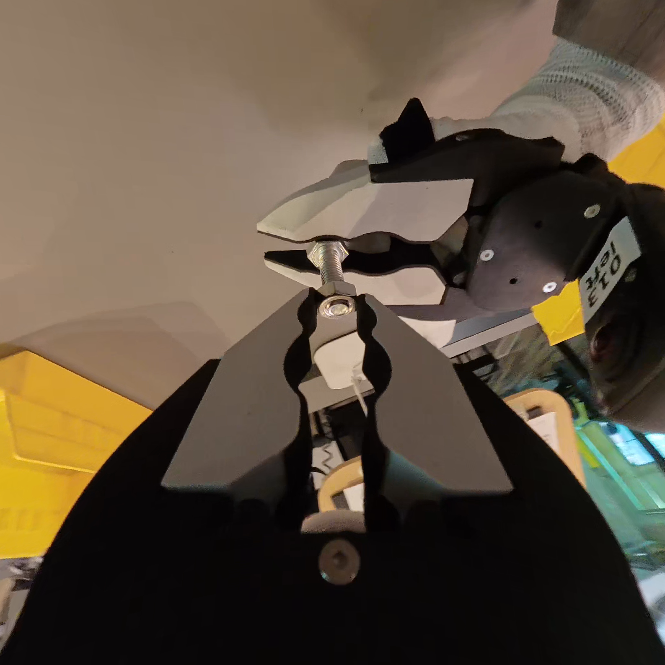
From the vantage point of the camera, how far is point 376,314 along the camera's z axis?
11.6 cm

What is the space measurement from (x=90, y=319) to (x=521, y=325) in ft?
2.242

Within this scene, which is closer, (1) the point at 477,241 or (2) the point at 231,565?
(2) the point at 231,565

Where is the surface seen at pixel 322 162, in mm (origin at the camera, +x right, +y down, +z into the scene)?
(-7, -129, 254)

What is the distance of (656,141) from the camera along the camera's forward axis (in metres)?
0.248

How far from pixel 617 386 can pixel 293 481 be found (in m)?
0.106

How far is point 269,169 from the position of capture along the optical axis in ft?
0.801

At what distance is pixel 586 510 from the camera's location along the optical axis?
60 millimetres

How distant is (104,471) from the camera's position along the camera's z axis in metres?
0.067

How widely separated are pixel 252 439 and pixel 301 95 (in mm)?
223

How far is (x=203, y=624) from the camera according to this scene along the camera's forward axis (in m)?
0.044

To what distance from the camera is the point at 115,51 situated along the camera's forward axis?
171mm

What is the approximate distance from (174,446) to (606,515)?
593.2 centimetres

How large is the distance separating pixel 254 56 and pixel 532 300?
20.3 centimetres

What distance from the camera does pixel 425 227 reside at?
14.5 cm

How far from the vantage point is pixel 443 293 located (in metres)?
0.174

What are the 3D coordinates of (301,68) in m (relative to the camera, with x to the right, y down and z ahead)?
(-0.018, -0.159, 0.201)

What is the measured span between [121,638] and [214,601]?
11 mm

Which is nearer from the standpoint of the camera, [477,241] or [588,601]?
[588,601]

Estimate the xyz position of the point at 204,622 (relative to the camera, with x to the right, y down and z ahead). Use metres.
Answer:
(-0.016, 0.037, 0.044)
